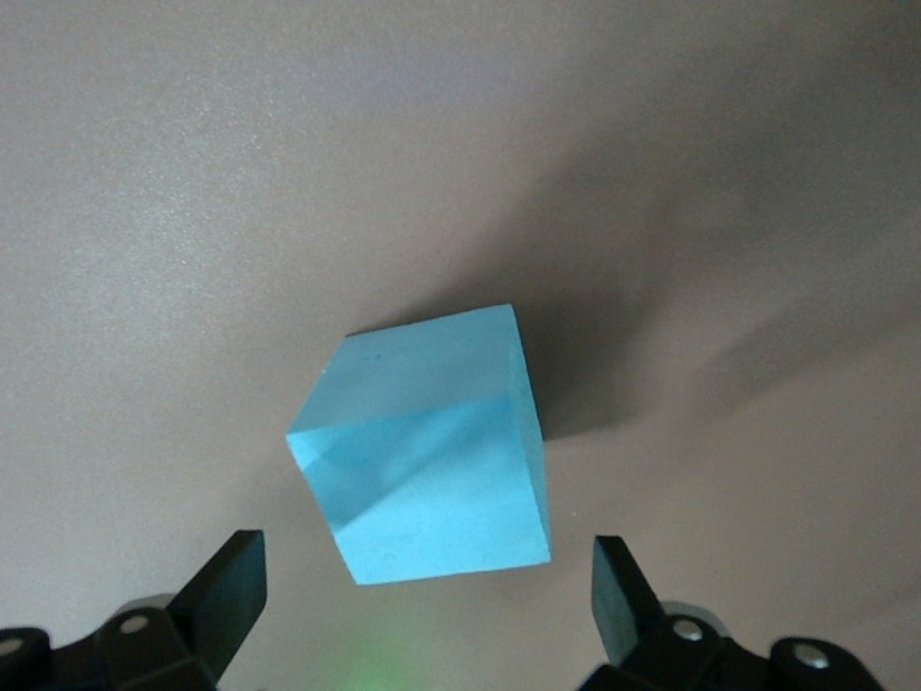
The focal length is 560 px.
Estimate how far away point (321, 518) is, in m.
0.239
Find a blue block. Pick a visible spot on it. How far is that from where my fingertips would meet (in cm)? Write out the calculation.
Where the fingertips would meet: pixel (430, 562), depth ≈ 16.4 cm
Blue block: pixel (413, 438), depth ≈ 14.3 cm
Forward = object depth - fingertip depth = 14.3 - 16.4 = -2.1 cm
Right of the fingertips ≈ -0.3 cm
Down from the fingertips ≈ -4.0 cm
Distance = sqrt(forward^2 + right^2 + down^2) = sqrt((-2.1)^2 + (-0.3)^2 + (-4.0)^2) = 4.5 cm
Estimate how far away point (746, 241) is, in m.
0.171
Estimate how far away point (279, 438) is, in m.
0.220
